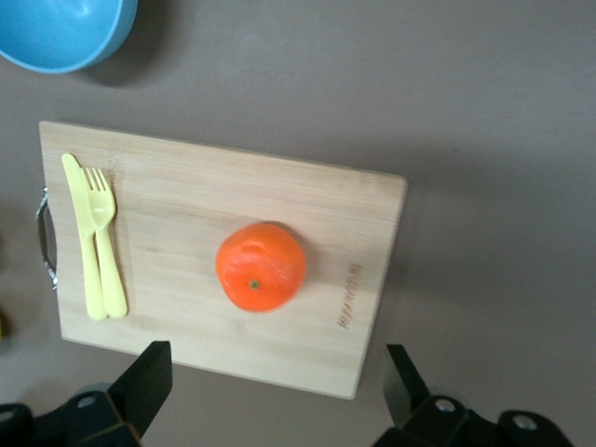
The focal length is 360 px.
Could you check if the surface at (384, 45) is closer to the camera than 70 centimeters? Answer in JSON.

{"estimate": true}

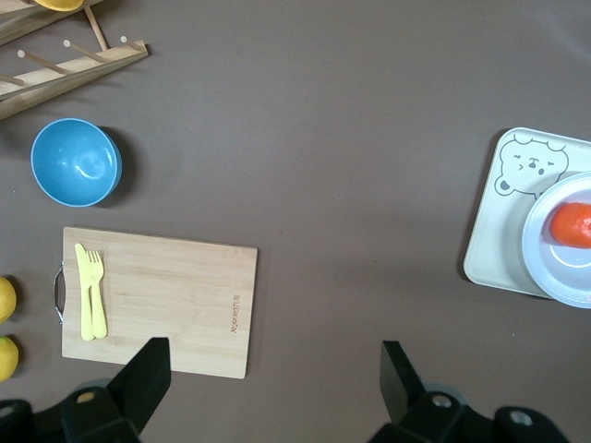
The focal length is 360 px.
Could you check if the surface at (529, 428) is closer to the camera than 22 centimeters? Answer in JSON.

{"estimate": true}

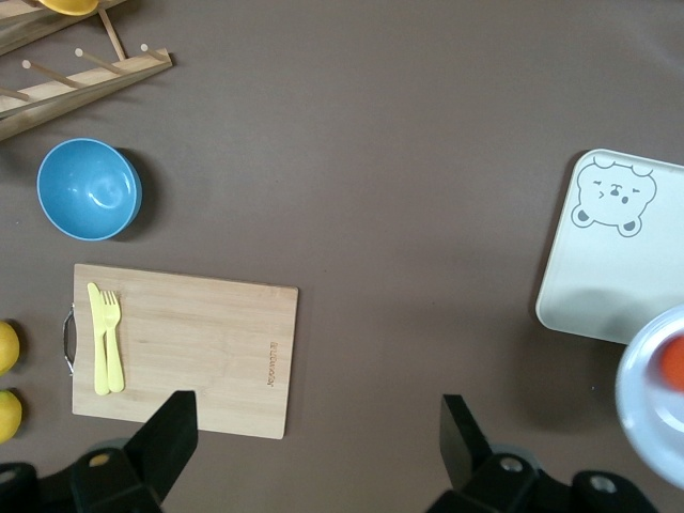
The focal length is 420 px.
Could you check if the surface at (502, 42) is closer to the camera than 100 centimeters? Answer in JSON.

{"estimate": true}

